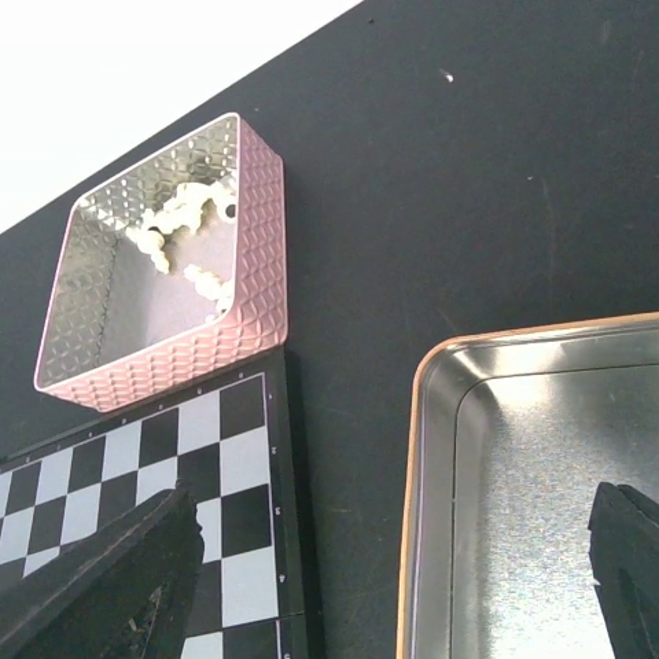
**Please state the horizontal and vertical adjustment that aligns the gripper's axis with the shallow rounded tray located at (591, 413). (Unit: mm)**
87 millimeters to the right; 63 millimeters down.

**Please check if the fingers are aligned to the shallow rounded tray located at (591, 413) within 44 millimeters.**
No.

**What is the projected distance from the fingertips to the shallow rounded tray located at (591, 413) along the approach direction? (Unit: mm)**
125 millimeters.

